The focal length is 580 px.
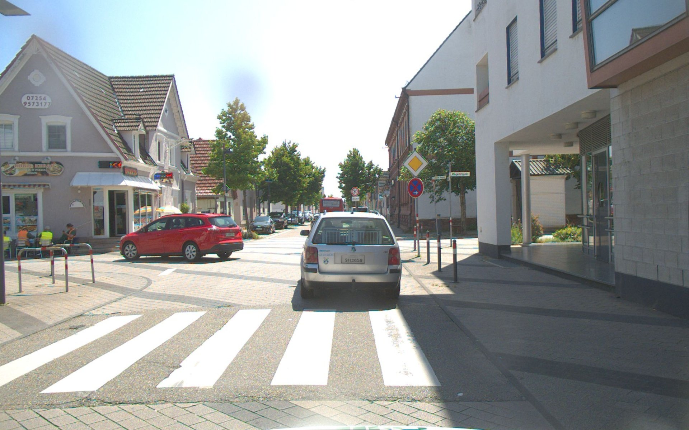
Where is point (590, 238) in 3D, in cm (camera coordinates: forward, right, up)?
(1427, 591, -64)

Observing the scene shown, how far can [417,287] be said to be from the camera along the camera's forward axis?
36.6 feet

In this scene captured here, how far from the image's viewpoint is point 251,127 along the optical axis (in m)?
40.1

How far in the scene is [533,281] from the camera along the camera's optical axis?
11.2 meters

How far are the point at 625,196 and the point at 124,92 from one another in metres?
30.0

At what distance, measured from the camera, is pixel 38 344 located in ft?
23.6

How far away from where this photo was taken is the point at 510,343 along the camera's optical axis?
6.48 m

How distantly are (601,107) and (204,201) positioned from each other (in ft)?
128

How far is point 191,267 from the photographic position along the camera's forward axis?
1625 centimetres

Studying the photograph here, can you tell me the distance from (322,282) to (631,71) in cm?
530

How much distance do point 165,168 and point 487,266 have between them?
2380cm

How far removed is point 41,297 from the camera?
36.7 ft

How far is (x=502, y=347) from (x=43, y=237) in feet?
75.5

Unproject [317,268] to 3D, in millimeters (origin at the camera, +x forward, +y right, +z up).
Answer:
(8951, -501, -835)

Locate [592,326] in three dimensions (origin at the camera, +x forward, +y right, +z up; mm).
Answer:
(7043, 2946, -1335)

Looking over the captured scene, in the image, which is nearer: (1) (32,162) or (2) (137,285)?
(2) (137,285)

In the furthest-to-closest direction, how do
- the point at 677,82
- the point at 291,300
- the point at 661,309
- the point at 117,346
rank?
the point at 291,300 > the point at 661,309 > the point at 677,82 > the point at 117,346

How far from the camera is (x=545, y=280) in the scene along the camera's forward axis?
37.3ft

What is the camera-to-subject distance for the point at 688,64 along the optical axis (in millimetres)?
7119

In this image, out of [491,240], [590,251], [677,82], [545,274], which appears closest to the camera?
[677,82]

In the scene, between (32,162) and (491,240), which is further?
(32,162)

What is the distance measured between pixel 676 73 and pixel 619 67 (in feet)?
2.42

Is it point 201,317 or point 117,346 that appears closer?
point 117,346
